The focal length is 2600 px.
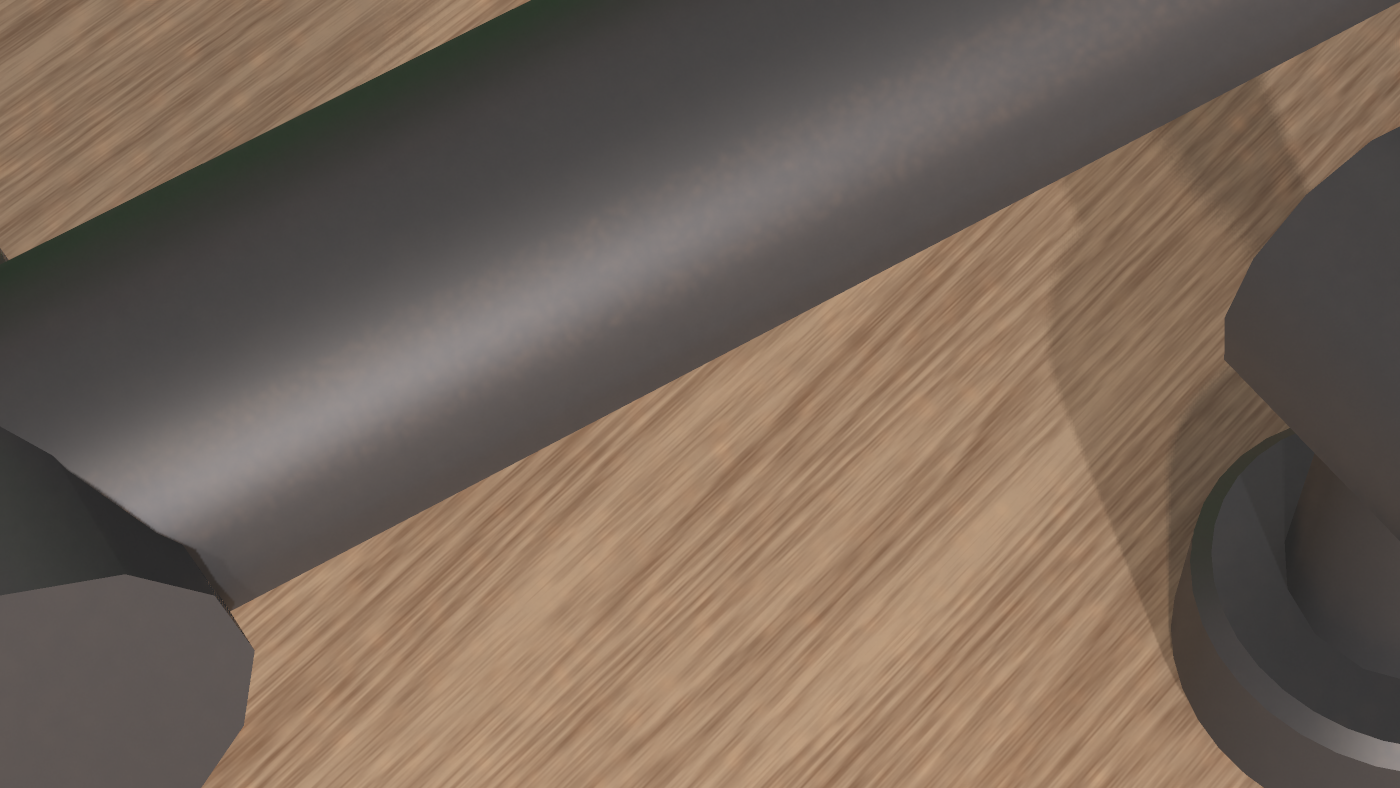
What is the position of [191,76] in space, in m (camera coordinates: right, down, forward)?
(-0.138, -0.086, 0.705)

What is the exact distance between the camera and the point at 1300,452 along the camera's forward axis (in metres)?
0.589

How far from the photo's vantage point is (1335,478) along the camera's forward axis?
530mm

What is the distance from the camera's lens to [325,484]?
0.334m

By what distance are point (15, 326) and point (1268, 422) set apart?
1.258 feet

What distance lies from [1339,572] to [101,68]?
0.361 metres

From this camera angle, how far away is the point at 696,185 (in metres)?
0.334

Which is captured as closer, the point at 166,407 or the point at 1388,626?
the point at 166,407

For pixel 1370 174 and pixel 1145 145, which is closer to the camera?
pixel 1370 174

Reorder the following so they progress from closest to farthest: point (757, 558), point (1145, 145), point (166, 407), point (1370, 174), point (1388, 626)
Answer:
point (166, 407)
point (1370, 174)
point (1388, 626)
point (757, 558)
point (1145, 145)

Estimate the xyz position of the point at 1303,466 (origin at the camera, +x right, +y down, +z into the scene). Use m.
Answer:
(0.136, 0.016, 0.587)

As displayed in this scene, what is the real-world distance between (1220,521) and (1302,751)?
2.16 inches

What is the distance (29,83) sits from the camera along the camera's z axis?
0.703 meters

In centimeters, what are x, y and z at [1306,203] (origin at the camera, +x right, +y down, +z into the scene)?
(11.7, -3.7, 50.2)

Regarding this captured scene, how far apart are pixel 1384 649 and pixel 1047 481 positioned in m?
0.105

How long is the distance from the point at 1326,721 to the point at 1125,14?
0.813 ft

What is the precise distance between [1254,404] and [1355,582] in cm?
10.9

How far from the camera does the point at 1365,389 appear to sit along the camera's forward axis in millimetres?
494

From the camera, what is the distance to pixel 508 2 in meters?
0.724

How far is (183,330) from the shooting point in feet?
1.069

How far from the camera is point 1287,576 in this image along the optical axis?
0.568 metres

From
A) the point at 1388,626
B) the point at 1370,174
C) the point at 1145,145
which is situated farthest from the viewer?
the point at 1145,145
